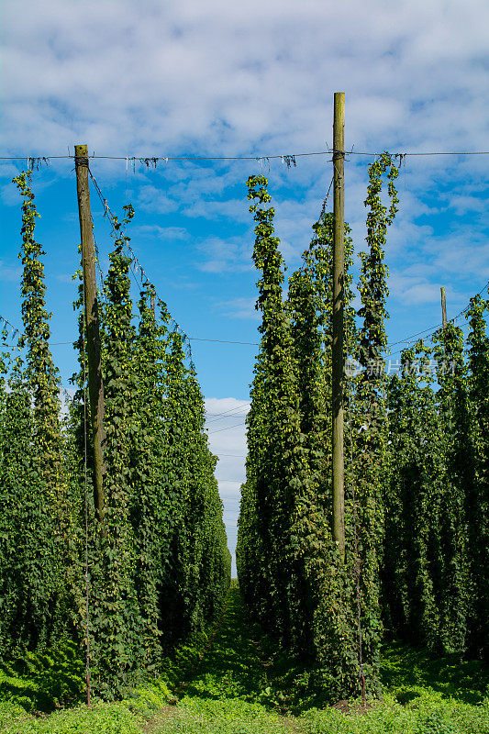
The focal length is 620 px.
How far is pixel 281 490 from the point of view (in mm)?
16812

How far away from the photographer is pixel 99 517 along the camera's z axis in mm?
12508

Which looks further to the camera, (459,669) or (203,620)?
(203,620)

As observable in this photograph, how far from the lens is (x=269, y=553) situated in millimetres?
22500

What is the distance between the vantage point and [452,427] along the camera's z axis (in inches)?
778

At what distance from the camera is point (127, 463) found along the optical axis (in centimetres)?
1585

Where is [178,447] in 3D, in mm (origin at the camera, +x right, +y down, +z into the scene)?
(-2309, 2806, 21734)

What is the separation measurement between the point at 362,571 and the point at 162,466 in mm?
8173

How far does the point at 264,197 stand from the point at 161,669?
14345 millimetres

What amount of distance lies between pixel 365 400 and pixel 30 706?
34.0 ft

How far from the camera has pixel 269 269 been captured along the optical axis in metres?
16.5

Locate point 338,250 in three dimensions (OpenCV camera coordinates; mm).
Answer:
(1972, -2464, 13102)

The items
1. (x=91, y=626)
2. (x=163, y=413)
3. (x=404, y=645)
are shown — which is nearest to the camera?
(x=91, y=626)

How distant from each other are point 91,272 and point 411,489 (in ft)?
53.1

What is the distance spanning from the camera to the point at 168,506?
1969cm

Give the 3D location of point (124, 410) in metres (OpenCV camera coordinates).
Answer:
(-2.68, 0.97, 13.88)

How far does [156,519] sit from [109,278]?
23.3 ft

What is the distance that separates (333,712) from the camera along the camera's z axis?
11578 millimetres

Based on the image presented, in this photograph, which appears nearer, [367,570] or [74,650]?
[367,570]

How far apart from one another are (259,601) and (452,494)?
15390mm

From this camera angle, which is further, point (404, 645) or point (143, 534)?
point (404, 645)

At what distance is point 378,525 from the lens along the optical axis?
14000mm

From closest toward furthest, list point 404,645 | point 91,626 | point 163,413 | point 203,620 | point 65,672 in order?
point 91,626, point 65,672, point 163,413, point 404,645, point 203,620
